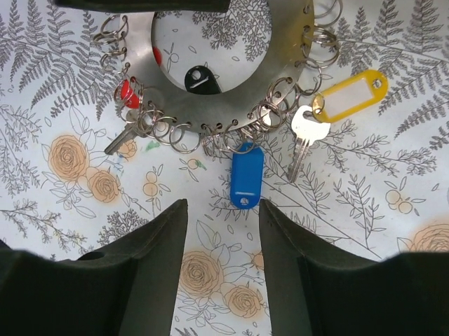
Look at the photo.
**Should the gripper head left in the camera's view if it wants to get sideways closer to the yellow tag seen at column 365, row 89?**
No.

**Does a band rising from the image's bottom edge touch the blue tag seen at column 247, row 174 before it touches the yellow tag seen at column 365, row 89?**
Yes.

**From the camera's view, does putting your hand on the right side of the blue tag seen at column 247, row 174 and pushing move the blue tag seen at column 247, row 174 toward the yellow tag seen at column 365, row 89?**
No.

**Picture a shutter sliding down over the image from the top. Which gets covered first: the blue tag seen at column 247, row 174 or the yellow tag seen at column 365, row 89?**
The yellow tag.

